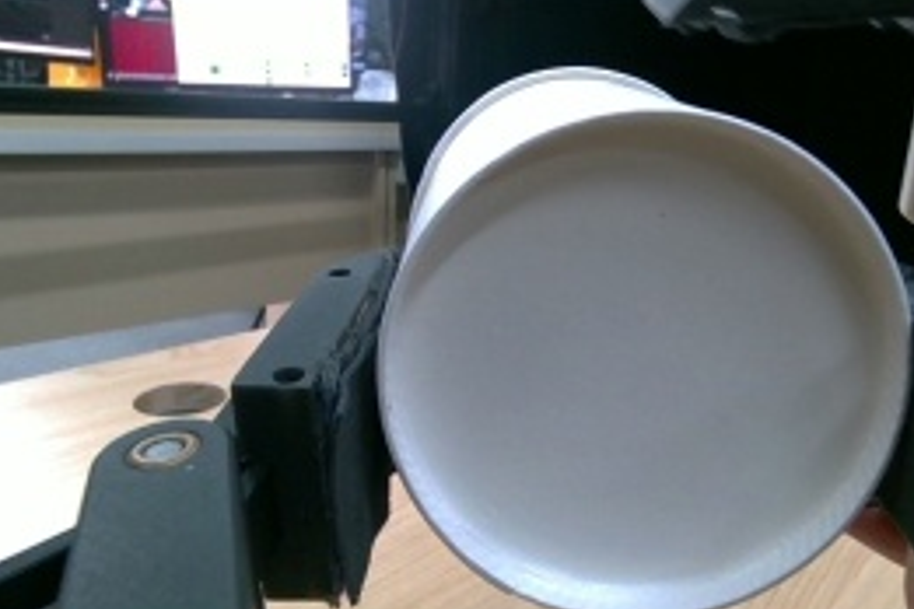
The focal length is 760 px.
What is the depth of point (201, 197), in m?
1.584
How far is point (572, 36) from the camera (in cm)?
134.4
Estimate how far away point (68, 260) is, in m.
1.411
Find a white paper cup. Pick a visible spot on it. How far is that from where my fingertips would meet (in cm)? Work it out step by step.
Where the fingertips would meet: at (606, 311), depth ≈ 11.2 cm
White paper cup: at (646, 344), depth ≈ 8.6 cm
Ahead = object depth - fingertip depth = 8.6 - 11.2 = -2.6 cm
Right of the fingertips ≈ 0.2 cm
Down from the fingertips ≈ 0.3 cm
Total distance = √(ahead² + right² + down²) = √((-2.6)² + 0.2² + 0.3²) = 2.6 cm
